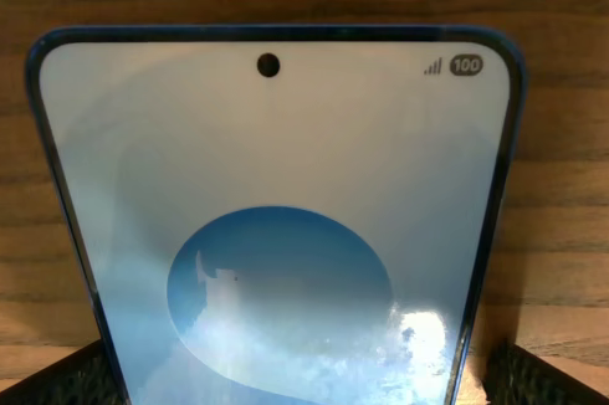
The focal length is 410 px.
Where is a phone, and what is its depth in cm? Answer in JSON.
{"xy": [280, 155], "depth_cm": 6.9}
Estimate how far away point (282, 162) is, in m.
0.070
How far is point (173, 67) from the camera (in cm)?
6.4
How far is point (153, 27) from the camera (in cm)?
6.3
